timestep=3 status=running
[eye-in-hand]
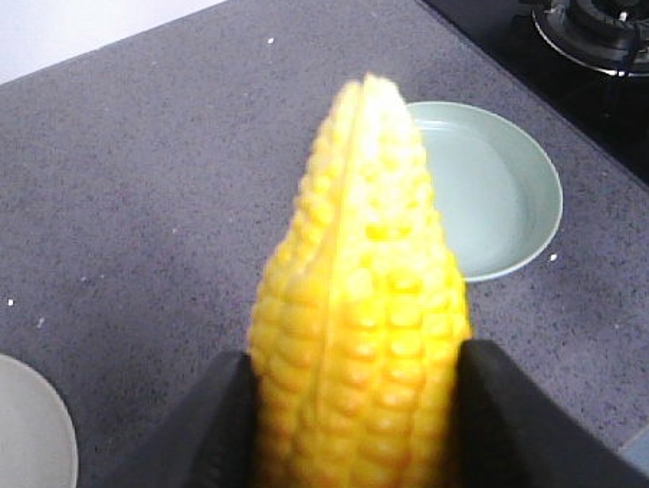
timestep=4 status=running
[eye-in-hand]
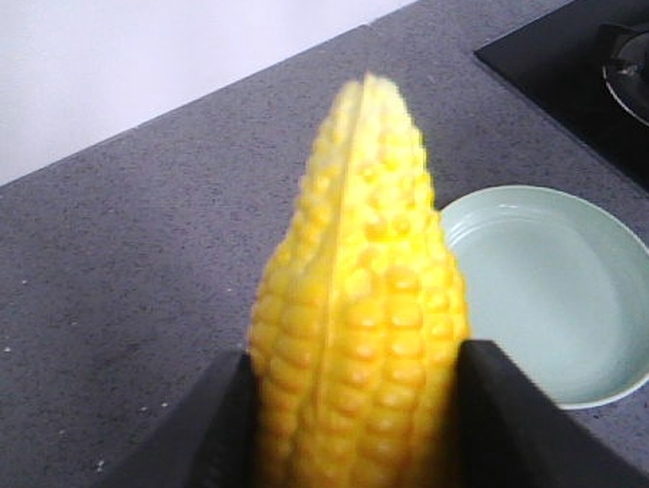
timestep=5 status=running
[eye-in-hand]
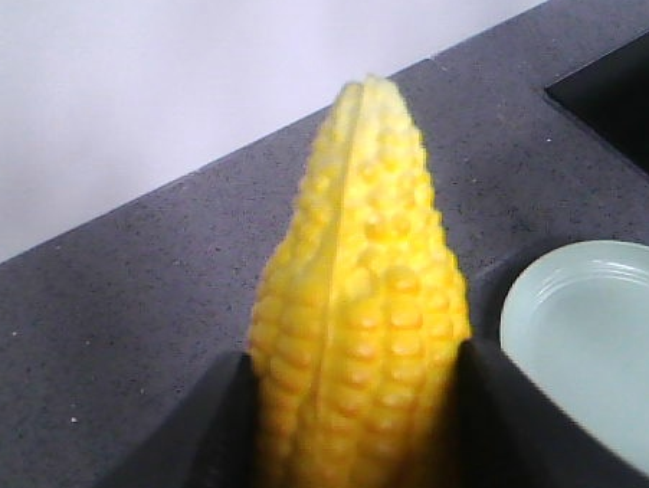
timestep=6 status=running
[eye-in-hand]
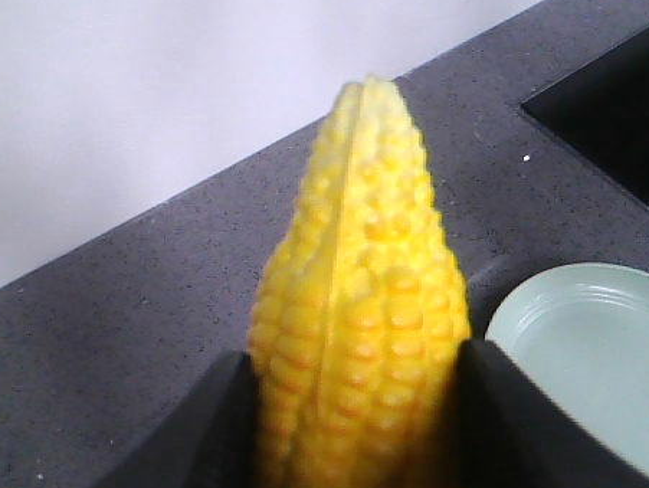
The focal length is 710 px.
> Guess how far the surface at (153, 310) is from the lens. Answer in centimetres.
53.9 centimeters.
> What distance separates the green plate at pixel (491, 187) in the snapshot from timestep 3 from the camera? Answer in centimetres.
61.6 centimeters.
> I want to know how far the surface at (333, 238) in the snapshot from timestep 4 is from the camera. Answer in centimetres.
10.5 centimeters.
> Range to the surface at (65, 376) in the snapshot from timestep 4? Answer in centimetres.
51.4 centimeters.
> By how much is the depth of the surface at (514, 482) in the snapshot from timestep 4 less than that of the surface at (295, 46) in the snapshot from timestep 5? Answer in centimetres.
48.9 centimeters.
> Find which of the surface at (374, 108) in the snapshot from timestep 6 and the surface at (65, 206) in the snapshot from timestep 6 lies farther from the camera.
The surface at (65, 206) in the snapshot from timestep 6.
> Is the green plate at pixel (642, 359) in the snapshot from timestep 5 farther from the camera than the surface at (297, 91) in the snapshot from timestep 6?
No.
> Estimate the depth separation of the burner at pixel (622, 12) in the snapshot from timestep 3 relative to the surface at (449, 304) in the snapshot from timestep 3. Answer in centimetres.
61.2 centimeters.
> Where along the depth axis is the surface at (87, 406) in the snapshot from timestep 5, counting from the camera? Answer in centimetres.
49.5 centimeters.
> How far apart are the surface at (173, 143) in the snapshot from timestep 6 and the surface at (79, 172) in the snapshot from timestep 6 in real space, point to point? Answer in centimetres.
7.4 centimeters.
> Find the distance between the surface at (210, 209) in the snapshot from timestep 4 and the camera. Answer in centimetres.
60.0 centimeters.
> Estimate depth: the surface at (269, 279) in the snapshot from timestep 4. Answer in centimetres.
11.3 centimeters.
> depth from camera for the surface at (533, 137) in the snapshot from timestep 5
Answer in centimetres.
65.0 centimeters.
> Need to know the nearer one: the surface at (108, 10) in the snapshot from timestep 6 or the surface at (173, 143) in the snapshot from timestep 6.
The surface at (108, 10) in the snapshot from timestep 6.
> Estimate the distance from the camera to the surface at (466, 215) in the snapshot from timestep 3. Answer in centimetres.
59.9 centimeters.
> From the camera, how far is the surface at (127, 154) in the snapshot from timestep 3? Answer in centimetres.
63.8 centimeters.
